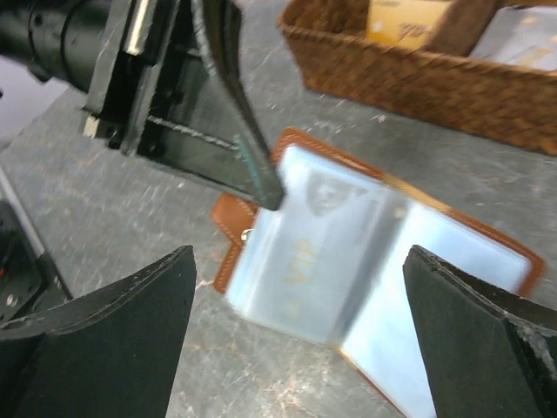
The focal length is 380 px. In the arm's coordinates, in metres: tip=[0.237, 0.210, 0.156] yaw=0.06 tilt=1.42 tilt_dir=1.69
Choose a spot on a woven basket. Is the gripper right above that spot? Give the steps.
Woven basket: at (516, 104)
Going straight down, the gripper lands at: (340, 296)
Gap right in the picture ~ 0.122 m
Gap up in the picture ~ 0.131 m
Picture right, in the arm's axes = (cos(yaw), sin(yaw)) = (cos(0.06), sin(0.06)) = (0.998, 0.060)
Picture up, in the arm's axes = (-sin(yaw), cos(yaw)) = (-0.060, 0.998)
Move = gap right * picture right + gap up * picture up = 0.122 * (0.998, 0.060) + 0.131 * (-0.060, 0.998) = (0.114, 0.138) m
Goal = tip + move = (0.237, 0.210) + (0.114, 0.138) = (0.351, 0.348) m
Distance to move = sqrt(0.114**2 + 0.138**2) = 0.179 m
Lined up (within 0.02 m)? 0.179 >= 0.02, so no
